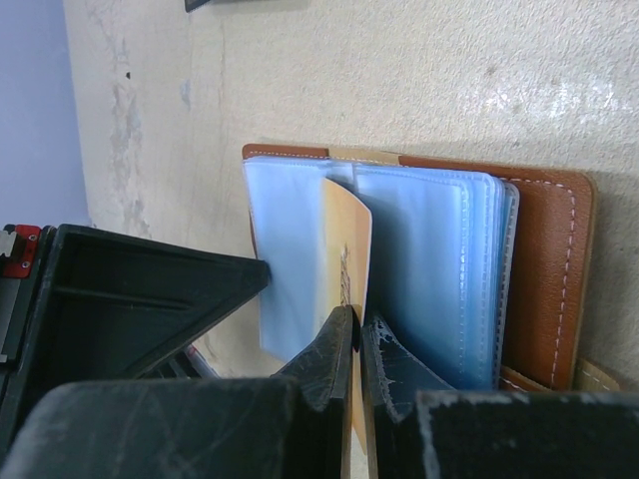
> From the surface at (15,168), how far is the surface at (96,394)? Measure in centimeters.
about 68.3cm
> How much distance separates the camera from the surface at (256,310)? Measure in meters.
about 0.240m
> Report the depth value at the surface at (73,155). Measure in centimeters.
about 63.0cm
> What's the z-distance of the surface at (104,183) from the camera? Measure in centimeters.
about 48.2cm
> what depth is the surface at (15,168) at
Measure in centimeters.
about 59.8cm
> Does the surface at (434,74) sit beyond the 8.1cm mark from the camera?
yes
